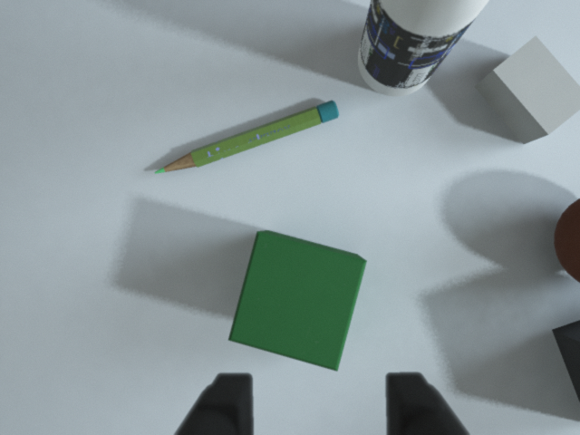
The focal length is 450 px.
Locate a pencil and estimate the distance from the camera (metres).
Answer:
(256, 137), 0.245 metres

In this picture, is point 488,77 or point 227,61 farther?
point 227,61

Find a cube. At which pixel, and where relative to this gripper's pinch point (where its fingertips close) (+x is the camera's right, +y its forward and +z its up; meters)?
(297, 299), offset (-0.004, 0.090, 0.014)

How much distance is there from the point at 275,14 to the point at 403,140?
10.1cm

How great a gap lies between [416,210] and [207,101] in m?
0.13

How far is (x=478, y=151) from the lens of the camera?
0.25m

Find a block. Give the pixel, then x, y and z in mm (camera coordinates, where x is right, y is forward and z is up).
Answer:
(531,91), at (117, 220, 61)

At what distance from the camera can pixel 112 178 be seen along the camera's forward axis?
0.26m

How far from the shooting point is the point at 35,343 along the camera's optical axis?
26.0 centimetres

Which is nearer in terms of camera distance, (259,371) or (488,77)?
(488,77)

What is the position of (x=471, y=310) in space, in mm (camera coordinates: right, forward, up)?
(98, 246, -50)

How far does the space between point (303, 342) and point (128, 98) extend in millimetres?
168

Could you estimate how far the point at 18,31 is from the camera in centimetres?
26.4

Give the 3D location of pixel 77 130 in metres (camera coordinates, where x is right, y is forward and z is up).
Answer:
(-0.122, 0.261, 0.050)

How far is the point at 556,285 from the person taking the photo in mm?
244

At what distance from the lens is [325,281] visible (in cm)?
20.1

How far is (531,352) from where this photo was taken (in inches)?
9.61

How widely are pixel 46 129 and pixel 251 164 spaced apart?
4.75 inches

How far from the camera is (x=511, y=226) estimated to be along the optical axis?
0.25 meters
